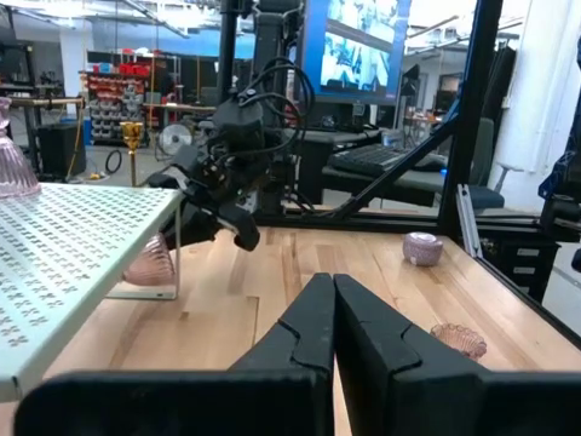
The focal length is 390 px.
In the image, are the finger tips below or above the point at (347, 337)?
above
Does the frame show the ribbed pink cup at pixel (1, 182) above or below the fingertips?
above
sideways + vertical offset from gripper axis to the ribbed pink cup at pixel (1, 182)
left: 25.7 centimetres, down: 2.4 centimetres
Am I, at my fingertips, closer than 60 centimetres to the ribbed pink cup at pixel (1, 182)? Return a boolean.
true
